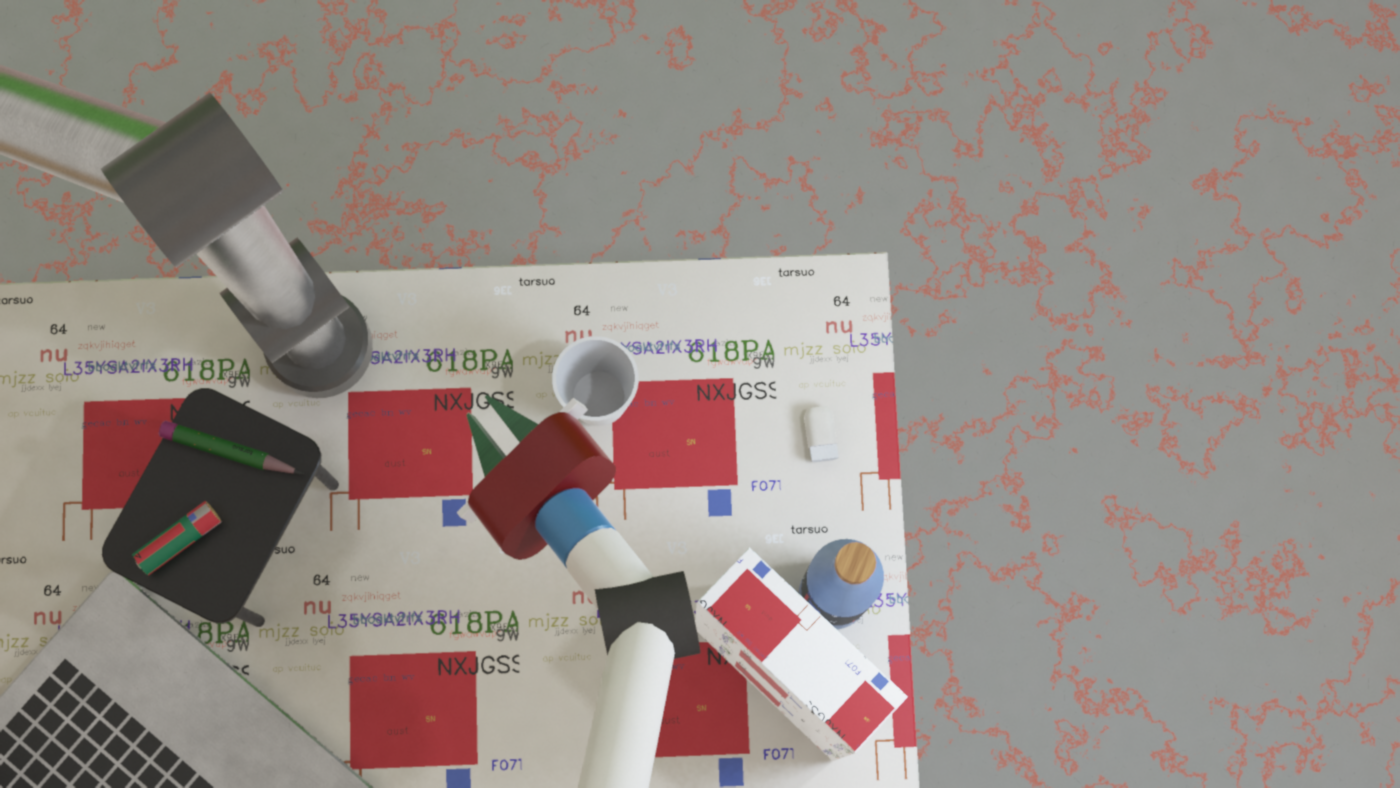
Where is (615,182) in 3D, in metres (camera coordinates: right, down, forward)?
(-0.105, -0.263, 2.573)

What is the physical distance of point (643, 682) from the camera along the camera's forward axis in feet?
4.43

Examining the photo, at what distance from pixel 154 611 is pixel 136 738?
10.6cm

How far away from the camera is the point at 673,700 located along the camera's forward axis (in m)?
1.75

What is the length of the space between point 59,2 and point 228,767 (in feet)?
4.16

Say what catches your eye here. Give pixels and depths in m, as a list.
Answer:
- cup [596, 378]: 1.804 m
- bottle [843, 581]: 1.565 m

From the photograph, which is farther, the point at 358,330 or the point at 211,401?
the point at 358,330

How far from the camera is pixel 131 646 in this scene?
1.75 m

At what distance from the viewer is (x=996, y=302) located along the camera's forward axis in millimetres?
2547

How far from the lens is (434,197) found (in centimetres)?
256.6

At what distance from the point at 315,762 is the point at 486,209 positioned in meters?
0.99

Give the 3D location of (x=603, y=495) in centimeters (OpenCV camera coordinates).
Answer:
(-8.3, 8.8, 178.8)

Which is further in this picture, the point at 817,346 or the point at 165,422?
the point at 817,346

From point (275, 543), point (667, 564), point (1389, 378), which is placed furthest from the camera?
point (1389, 378)

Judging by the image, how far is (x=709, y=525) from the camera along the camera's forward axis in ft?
5.85

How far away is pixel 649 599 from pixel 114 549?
1.633 feet

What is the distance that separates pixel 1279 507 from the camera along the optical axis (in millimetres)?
2500

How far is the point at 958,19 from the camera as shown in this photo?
262.1 cm
